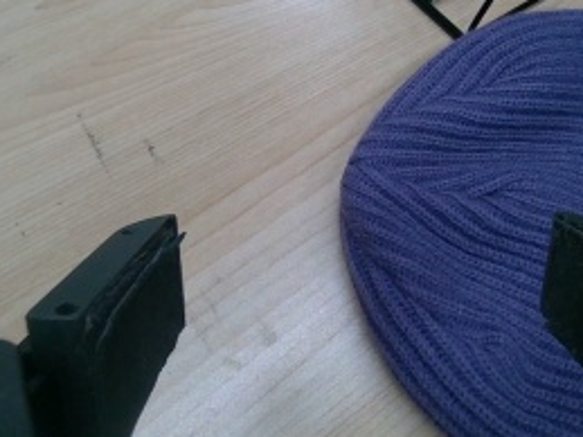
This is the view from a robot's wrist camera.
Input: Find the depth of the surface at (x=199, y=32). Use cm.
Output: Depth: 25.1 cm.
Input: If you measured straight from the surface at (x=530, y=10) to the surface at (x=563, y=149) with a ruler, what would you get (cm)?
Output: About 9.2 cm apart.
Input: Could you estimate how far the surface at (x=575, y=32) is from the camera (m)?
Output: Maybe 0.209 m.
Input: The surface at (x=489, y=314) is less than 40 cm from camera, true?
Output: yes
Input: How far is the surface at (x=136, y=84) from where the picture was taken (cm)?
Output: That's 24.0 cm.
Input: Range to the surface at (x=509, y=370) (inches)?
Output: I'd say 6.4 in.
